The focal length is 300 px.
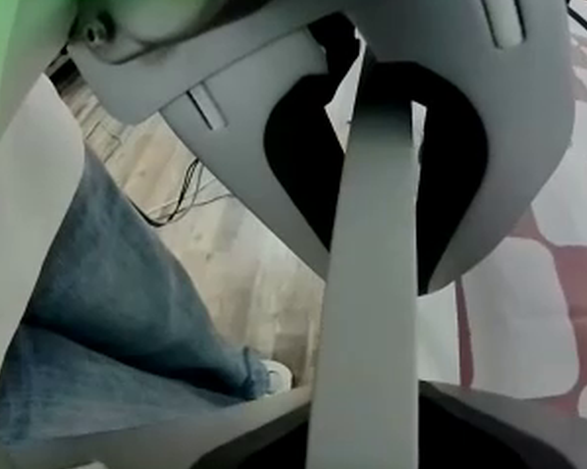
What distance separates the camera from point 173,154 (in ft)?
4.70

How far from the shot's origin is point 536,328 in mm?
114

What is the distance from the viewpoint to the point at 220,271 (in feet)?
3.44

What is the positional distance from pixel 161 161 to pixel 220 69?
150.6cm

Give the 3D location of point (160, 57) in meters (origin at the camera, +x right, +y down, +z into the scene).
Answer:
(-0.040, -0.048, 0.078)

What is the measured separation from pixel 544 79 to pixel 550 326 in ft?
0.43

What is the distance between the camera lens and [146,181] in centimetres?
137.3

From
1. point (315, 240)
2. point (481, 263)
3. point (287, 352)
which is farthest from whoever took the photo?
point (287, 352)

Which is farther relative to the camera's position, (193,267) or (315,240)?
(193,267)

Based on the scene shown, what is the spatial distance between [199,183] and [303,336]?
0.79 meters

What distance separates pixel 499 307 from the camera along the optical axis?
126 mm

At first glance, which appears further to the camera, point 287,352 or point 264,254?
point 264,254

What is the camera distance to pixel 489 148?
0.219 ft

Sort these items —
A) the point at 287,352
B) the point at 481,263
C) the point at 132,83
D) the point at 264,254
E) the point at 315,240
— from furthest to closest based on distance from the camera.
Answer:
the point at 264,254 > the point at 287,352 > the point at 481,263 > the point at 315,240 > the point at 132,83

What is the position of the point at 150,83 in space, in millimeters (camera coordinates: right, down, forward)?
(-45, -44, 85)

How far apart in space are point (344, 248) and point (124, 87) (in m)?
0.09

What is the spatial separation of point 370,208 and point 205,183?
1.30 meters

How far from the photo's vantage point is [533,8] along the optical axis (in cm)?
3.9

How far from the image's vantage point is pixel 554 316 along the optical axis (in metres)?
0.11

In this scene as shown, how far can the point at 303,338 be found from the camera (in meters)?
0.87

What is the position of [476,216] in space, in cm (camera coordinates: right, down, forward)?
(5.9, -0.6, 8.4)

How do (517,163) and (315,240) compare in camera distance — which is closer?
(517,163)

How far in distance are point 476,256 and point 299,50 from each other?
0.294 ft
